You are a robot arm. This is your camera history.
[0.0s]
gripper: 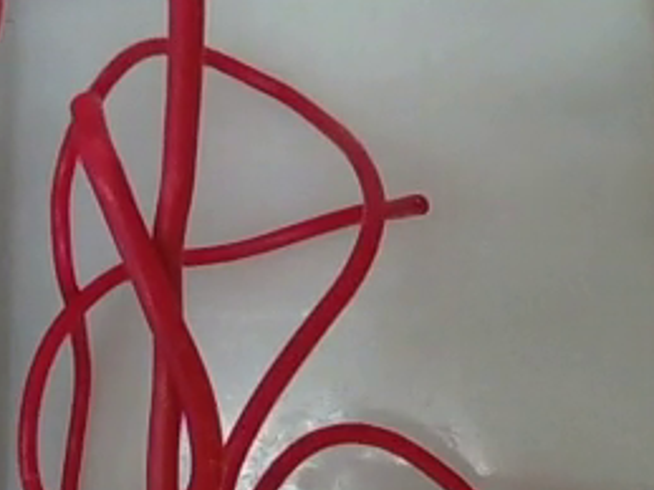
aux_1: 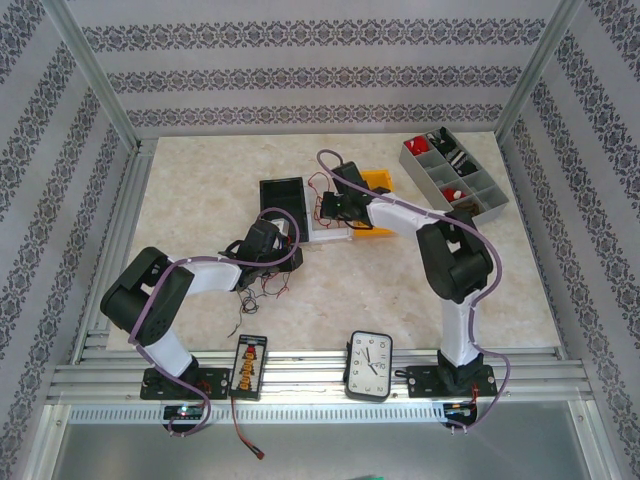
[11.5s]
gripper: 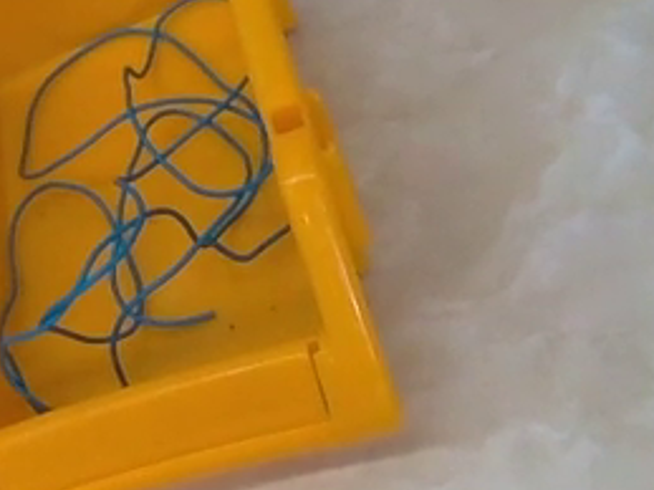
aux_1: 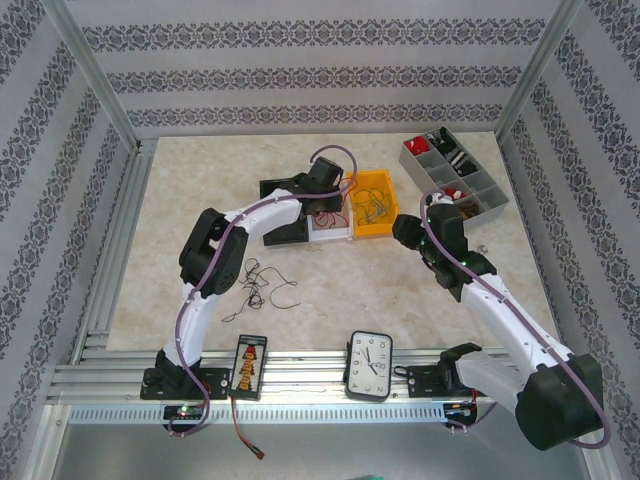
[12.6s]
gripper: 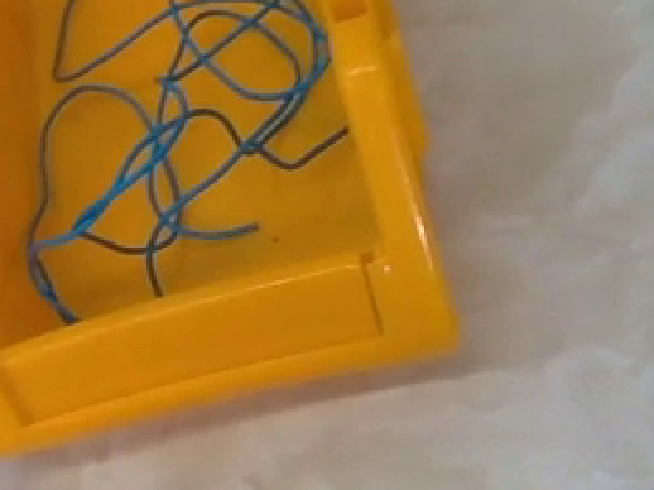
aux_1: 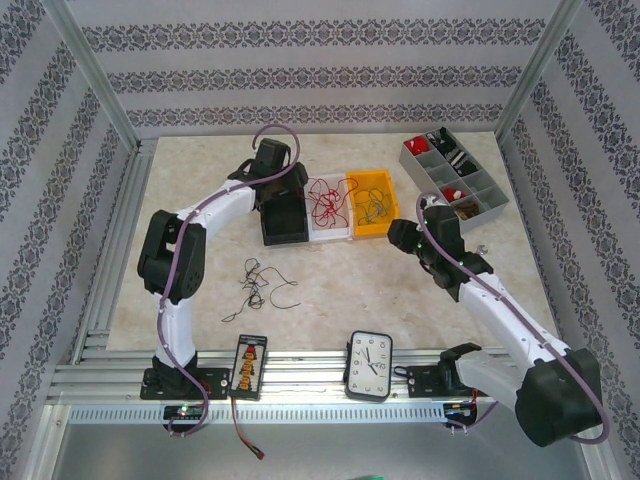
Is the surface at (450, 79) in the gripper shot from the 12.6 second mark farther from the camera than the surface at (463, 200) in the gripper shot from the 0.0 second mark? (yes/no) yes
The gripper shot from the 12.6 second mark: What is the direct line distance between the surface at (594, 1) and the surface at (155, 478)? 16.9 centimeters
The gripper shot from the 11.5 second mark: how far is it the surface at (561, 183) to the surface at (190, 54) 12.4 centimeters
